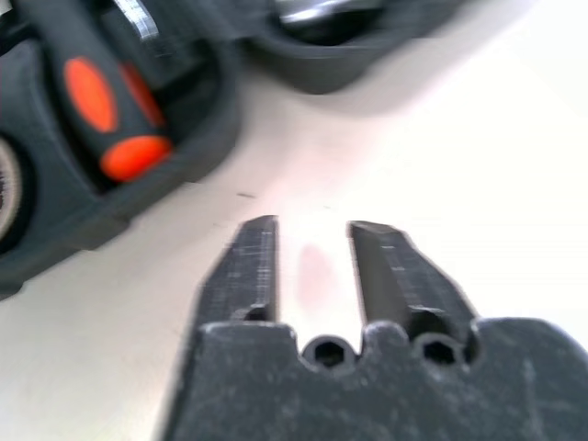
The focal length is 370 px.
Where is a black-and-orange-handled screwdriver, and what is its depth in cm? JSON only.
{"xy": [113, 112], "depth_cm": 12.6}
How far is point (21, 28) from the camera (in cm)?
13.6
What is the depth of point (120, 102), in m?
0.127
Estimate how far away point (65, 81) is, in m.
0.129
